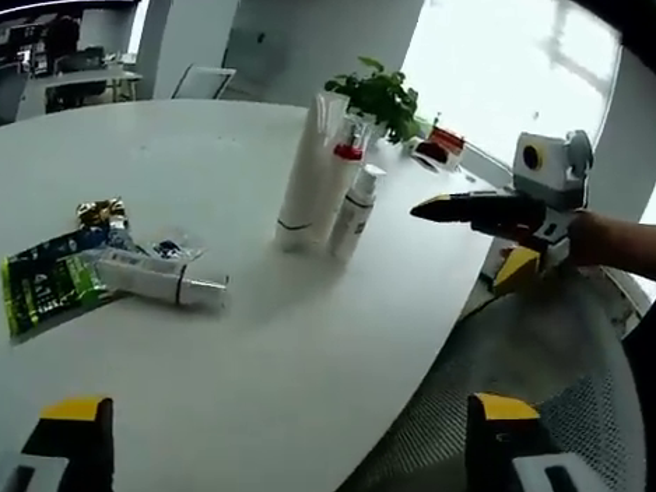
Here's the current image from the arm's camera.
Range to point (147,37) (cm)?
198.8 centimetres.
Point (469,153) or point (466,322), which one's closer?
Point (466,322).
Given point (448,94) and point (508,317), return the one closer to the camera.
Point (508,317).
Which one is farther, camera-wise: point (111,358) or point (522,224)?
Point (522,224).
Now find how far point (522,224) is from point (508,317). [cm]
11.0 centimetres.
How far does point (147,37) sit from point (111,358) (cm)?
327.3 centimetres.
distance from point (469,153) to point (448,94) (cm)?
54.2 centimetres.
